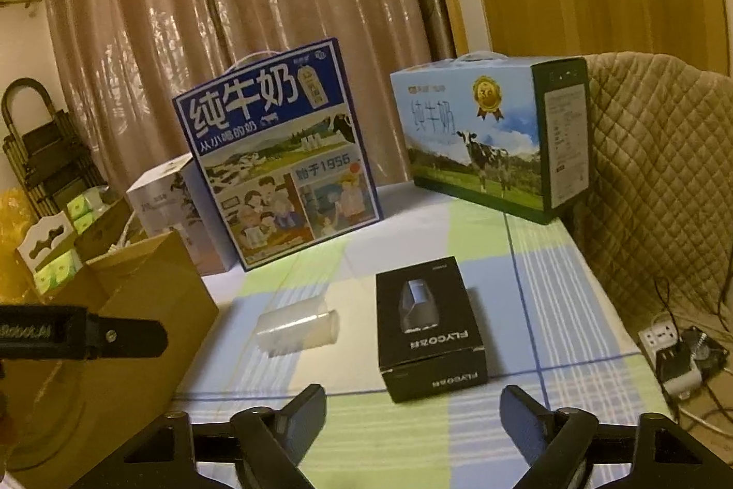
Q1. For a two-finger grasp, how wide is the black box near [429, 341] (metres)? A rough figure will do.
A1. About 0.08 metres.

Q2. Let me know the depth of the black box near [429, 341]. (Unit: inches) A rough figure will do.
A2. About 11 inches.

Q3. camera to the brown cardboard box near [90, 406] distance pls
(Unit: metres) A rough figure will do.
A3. About 0.24 metres.

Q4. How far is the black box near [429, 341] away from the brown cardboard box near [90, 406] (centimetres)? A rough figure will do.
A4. About 30 centimetres.

